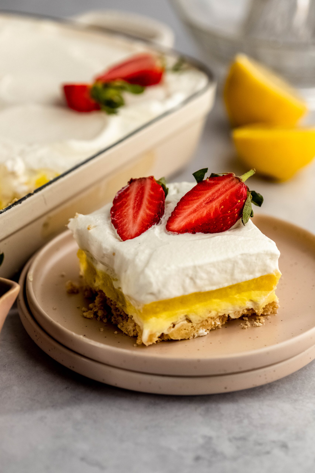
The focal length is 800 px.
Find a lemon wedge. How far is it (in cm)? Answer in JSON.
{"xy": [259, 96], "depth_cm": 51.8}
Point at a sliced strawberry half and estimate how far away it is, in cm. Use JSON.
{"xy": [213, 204], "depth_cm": 34.1}
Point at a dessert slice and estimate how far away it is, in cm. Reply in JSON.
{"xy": [178, 258], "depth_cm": 32.6}
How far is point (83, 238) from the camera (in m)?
0.35
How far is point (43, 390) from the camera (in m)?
0.33
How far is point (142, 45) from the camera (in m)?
0.55
